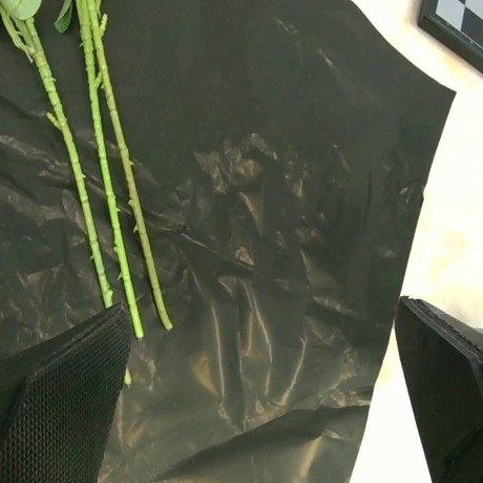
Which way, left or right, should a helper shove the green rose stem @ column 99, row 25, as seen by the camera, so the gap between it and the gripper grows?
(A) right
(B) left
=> (B)
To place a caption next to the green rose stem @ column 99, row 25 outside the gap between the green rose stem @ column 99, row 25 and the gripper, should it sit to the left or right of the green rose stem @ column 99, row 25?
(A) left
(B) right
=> (A)
